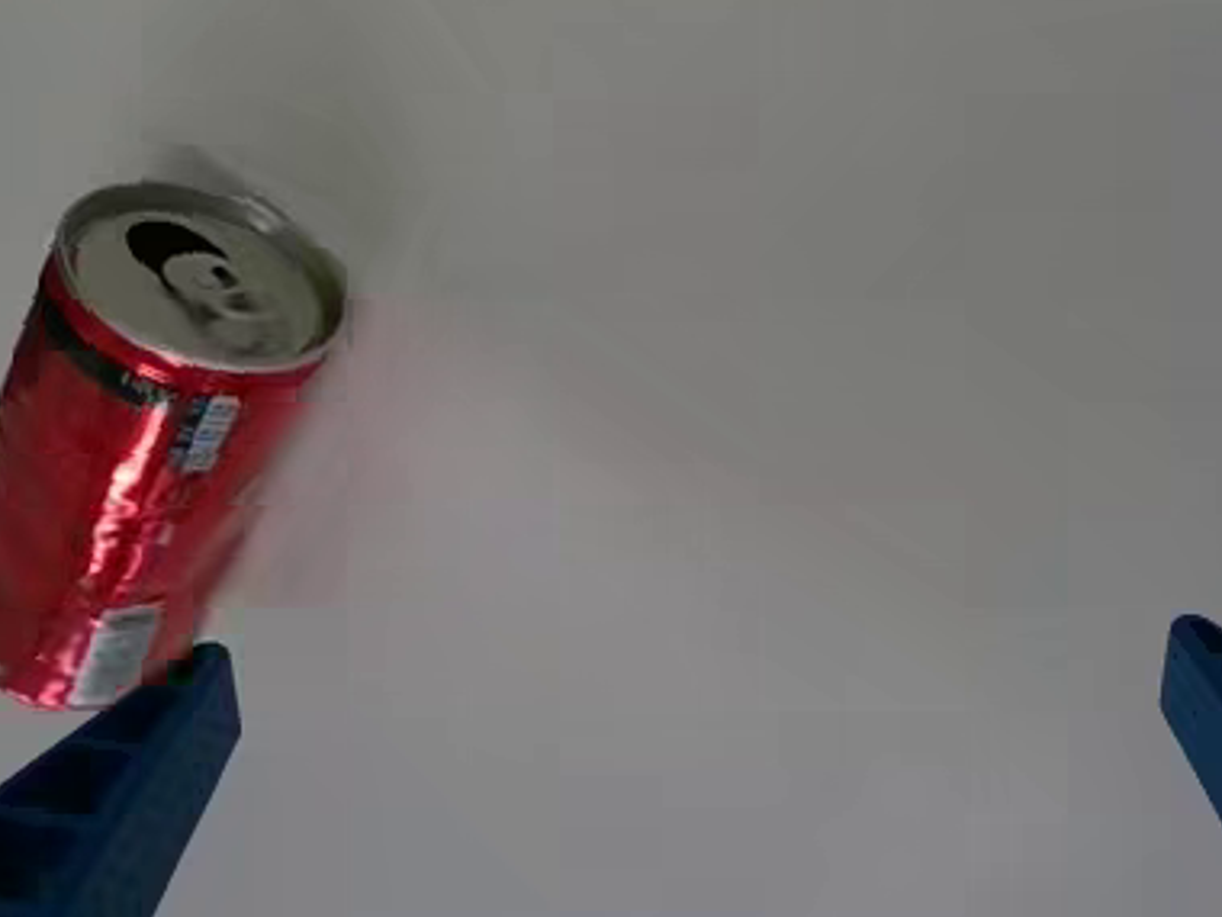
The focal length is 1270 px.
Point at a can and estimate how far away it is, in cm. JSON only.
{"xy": [139, 442], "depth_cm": 21.9}
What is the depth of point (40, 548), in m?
0.233
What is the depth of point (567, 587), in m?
0.250
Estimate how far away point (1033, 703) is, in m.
0.214
